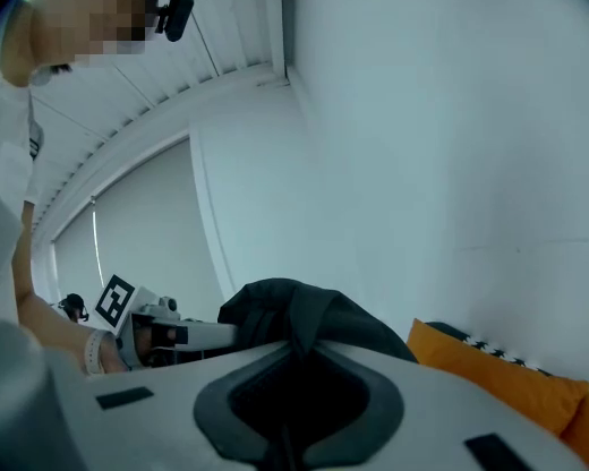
What's the depth to the spot at pixel <266, 241>?
(a) 0.261 m
(b) 0.563 m
(c) 1.212 m
(d) 2.612 m
c
Give me the range from the camera to the spot at pixel <339, 199>.
(a) 1.192 m
(b) 7.996 m
(c) 4.240 m
(d) 2.248 m
a
The spot at pixel <390, 313> is how far from the camera?
(a) 1.660 m
(b) 3.262 m
(c) 0.845 m
c
Compute the norm of the vector from the spot at pixel <365, 272> to the spot at pixel <252, 279>.
(a) 1.333 m
(b) 0.798 m
b
what is distance of the spot at pixel <252, 279> to the camera
(a) 2.218 m
(b) 0.347 m
(c) 0.644 m
(d) 1.195 m
d
At what distance from the camera does the spot at pixel <365, 272> appear?
(a) 1.619 m
(b) 1.073 m
b
